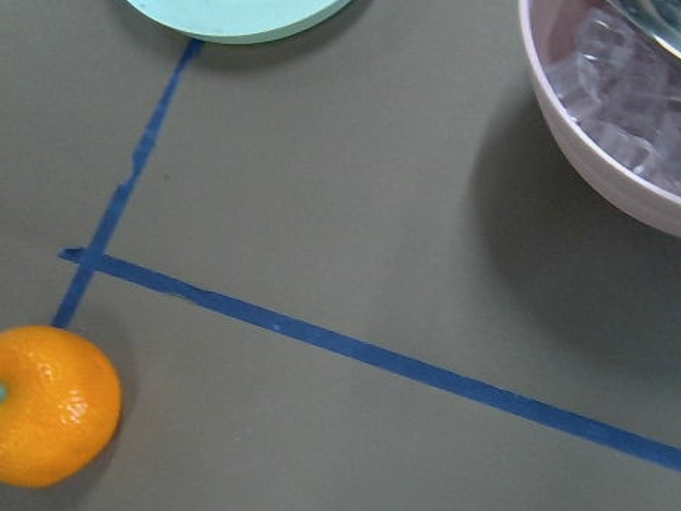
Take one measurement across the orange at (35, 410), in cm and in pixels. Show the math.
Physical size ~ 7.4 cm
Endpoints: (35, 327), (35, 486)
Apparent size = 486 - 327 = 159 px
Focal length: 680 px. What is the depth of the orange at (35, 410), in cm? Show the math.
Depth = focal length * physical size / apparent size = 680 * 7.4 / 159 = 31.6 cm
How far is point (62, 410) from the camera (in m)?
0.30
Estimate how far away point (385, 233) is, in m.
0.36
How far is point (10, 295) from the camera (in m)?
0.37
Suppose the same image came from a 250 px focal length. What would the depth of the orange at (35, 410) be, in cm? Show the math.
Depth = focal length * physical size / apparent size = 250 * 7.4 / 159 = 11.6 cm
